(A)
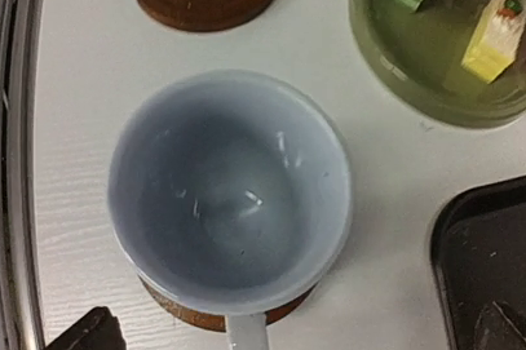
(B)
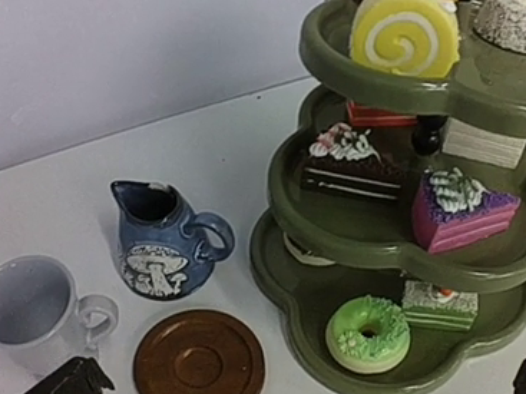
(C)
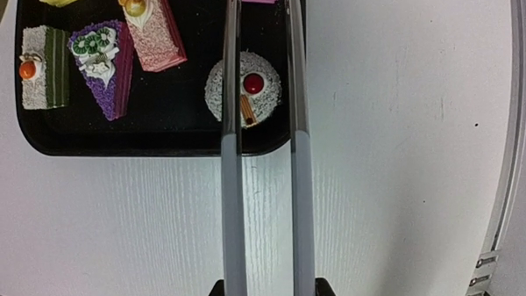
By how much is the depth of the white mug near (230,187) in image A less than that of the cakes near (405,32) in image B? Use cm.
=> 3.6
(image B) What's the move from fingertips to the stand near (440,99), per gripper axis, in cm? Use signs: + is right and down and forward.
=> 6.5, -0.4, 16.5
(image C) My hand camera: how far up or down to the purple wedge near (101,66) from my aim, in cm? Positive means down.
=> -5.4
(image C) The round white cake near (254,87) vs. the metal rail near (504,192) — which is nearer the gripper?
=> round white cake
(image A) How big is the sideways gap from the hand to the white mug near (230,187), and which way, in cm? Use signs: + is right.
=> -3.3
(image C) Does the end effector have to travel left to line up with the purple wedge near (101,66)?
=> yes
